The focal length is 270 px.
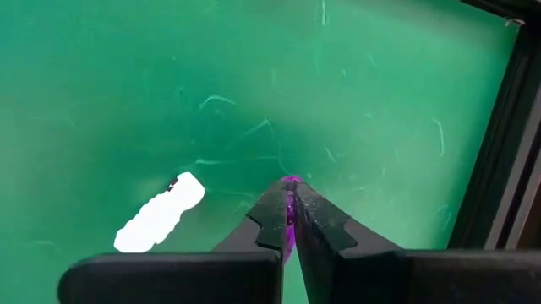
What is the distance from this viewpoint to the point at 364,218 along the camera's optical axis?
132 millimetres

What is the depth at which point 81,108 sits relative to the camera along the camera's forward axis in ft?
0.32

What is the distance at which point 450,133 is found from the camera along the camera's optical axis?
133mm

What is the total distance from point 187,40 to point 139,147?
0.04 meters

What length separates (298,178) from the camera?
0.12m

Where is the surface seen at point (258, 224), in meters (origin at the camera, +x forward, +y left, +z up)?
(0.071, 0.003, -0.019)

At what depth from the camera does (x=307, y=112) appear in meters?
0.12

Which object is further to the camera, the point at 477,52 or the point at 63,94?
the point at 477,52

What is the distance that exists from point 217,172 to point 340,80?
0.06m

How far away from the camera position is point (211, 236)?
0.384 feet

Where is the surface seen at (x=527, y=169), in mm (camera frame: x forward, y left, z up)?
(125, -118, -9)

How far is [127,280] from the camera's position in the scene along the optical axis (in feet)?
0.11

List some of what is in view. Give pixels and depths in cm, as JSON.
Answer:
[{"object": "purple trinket", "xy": [291, 196], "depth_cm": 9.4}]

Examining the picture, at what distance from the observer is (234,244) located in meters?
0.06

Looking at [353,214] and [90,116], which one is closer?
[90,116]

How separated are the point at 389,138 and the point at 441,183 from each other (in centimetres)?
4.0
